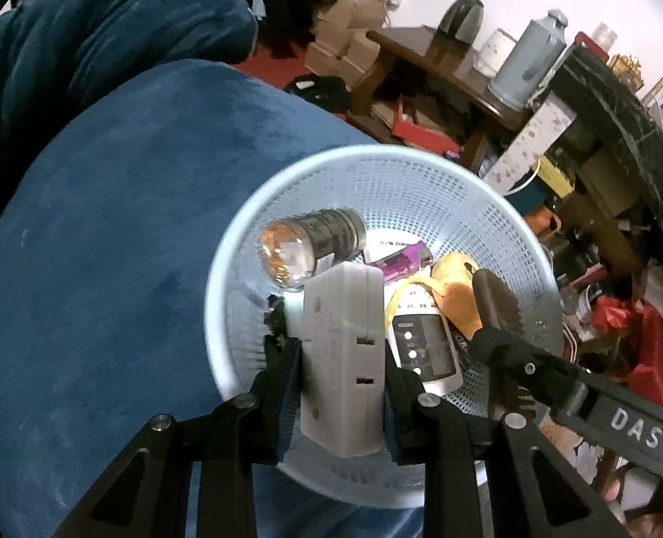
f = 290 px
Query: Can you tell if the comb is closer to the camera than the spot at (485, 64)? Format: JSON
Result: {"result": true}
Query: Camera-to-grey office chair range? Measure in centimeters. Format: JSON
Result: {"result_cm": null}
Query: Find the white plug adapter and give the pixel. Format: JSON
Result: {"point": [342, 360]}
